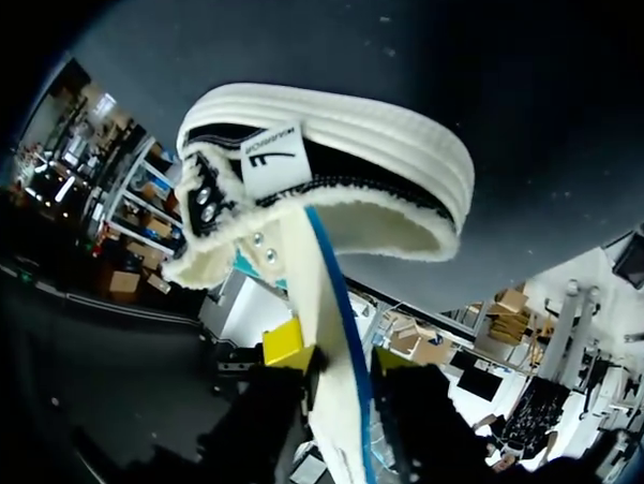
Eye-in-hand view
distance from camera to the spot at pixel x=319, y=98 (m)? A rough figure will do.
0.10
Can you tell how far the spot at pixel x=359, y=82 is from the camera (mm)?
87
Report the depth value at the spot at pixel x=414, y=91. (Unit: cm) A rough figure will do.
8
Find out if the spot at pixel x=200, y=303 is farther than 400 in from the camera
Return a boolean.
False
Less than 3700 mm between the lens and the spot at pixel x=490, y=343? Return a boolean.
True
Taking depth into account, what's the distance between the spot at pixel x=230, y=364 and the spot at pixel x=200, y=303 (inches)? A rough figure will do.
191
